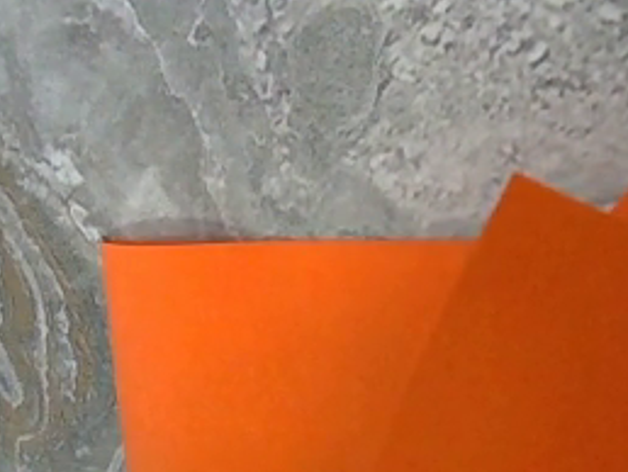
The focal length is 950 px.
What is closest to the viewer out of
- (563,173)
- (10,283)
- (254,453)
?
(563,173)

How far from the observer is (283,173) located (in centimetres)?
9.5

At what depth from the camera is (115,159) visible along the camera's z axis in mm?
109

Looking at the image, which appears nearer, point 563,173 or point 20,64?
point 563,173

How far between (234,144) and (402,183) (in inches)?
0.79

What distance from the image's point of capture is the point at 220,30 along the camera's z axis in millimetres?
97

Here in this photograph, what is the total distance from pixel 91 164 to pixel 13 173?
0.55 inches

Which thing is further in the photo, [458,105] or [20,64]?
[20,64]

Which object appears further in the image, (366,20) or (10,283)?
(10,283)

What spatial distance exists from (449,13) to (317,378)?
3.7 cm

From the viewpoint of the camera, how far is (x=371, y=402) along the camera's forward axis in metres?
0.091

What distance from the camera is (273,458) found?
9.9cm

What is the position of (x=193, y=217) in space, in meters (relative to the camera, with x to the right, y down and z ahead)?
(-0.012, -0.002, 0.103)

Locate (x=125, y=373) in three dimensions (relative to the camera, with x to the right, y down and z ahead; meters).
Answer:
(-0.021, 0.016, 0.110)

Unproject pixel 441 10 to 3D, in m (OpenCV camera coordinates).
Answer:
(0.011, -0.019, 0.082)

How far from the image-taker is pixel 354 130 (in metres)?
0.089

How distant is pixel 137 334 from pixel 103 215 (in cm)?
1.4

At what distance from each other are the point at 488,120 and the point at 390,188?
0.46 inches

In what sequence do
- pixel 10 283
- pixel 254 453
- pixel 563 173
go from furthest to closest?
pixel 10 283
pixel 254 453
pixel 563 173

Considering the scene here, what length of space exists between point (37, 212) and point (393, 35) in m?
0.054

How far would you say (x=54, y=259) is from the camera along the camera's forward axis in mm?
119

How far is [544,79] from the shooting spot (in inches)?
3.03

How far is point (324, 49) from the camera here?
3.54 inches
